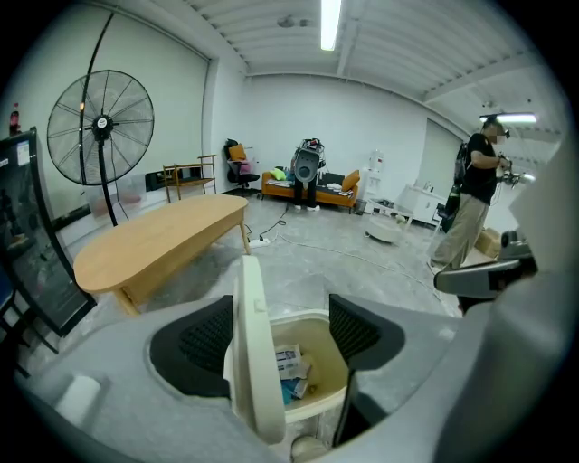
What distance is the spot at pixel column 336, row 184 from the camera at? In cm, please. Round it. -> 266
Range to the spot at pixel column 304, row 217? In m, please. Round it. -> 1.98
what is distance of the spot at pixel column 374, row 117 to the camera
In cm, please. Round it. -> 201
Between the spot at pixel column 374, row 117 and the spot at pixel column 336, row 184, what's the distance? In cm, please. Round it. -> 167
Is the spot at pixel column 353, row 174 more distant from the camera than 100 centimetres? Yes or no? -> yes
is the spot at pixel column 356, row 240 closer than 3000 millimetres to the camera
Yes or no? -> yes
